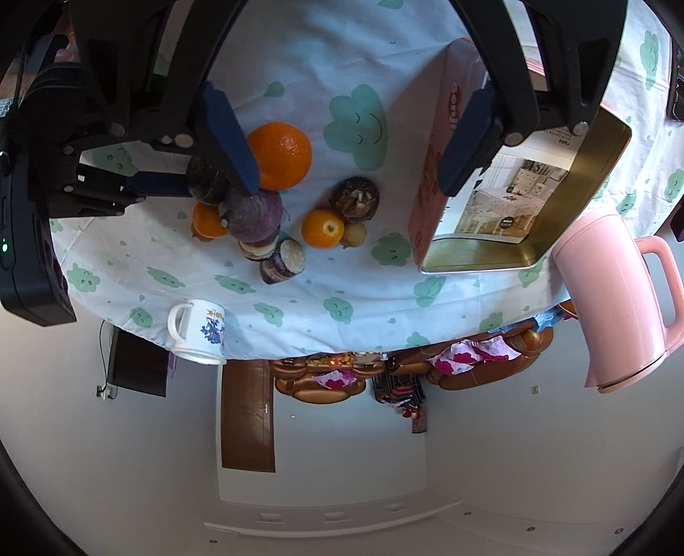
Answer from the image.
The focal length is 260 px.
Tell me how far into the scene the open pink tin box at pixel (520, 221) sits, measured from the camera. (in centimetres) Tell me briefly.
The depth is 24.4 centimeters.
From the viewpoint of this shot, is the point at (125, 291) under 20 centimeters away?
no
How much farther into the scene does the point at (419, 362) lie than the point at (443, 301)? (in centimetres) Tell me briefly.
Estimated 272.3 centimeters.
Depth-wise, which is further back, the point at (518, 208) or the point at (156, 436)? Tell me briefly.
The point at (156, 436).
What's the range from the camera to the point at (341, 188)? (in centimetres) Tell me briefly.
19.5 centimeters or so.
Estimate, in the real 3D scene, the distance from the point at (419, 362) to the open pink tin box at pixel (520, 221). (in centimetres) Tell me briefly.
roughly 323.0 centimeters
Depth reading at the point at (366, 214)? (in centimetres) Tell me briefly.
Somewhere near 20.7 centimeters.
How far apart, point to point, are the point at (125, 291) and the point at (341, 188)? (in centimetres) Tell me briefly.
40.9 centimeters or so.
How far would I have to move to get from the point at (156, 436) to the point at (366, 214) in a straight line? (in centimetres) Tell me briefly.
I get 293.3 centimeters.
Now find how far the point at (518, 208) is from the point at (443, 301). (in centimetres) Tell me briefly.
Somewhere around 19.8 centimeters.
